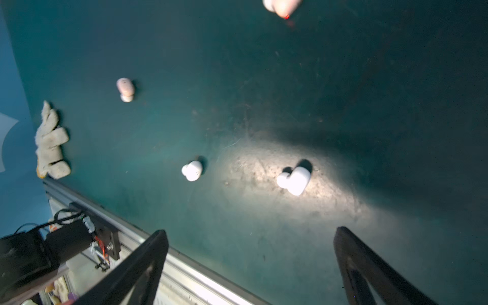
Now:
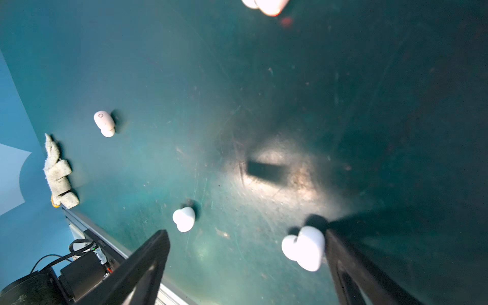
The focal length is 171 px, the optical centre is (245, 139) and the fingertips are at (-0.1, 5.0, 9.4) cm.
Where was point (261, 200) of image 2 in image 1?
[260, 150]
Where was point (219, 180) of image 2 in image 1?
[227, 137]
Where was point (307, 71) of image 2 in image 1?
[300, 55]
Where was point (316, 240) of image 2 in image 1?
[304, 175]
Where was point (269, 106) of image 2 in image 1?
[273, 78]
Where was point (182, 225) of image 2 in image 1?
[190, 175]
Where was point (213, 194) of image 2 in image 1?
[220, 149]
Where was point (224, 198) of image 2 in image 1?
[230, 151]
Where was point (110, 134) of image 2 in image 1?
[128, 99]
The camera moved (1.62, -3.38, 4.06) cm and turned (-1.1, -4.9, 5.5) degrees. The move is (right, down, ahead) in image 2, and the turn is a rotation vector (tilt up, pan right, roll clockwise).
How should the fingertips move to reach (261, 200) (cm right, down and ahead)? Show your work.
Match in image 1: (260, 150)
Lens distortion: small
Without the rotation = (260, 150) rotated by (1.1, 4.9, -5.5) degrees = (276, 145)
Parallax in y = 145 - 200 = -55 px
Pixels from centre = 145 - 139 = 6 px
Depth = (focal length * move down - pixels from centre * move ahead) / parallax = (171 * (-3.38) - 6 * 4.06) / (-55) = (-577.98 - 24.36) / (-55) = -602.34 / (-55) = 11.0 cm
Right of the camera: about 1.0 cm
Down from the camera: about 3.6 cm
From the fingertips = (right, down, depth) - fingertips = (1.0, 3.6, 11.0) - (-0.1, 5.0, 9.4) = (1.1, -1.4, 1.6) cm
Between the fingers? no
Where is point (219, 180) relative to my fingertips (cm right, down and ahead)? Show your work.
Match in image 1: (227, 137)
Lens distortion: small
Without the rotation = (227, 137) rotated by (1.1, 4.9, -5.5) degrees = (241, 135)
Parallax in y = 135 - 180 = -45 px
Pixels from centre = 135 - 139 = -4 px
Depth = (focal length * move down - pixels from centre * move ahead) / parallax = (171 * (-3.38) - (-4) * 4.06) / (-45) = (-577.98 - (-16.24)) / (-45) = -561.74 / (-45) = 12.5 cm
Right of the camera: about -1.9 cm
Down from the camera: about 2.8 cm
From the fingertips = (right, down, depth) - fingertips = (-1.9, 2.8, 12.5) - (-0.1, 5.0, 9.4) = (-1.8, -2.2, 3.1) cm
Between the fingers? no
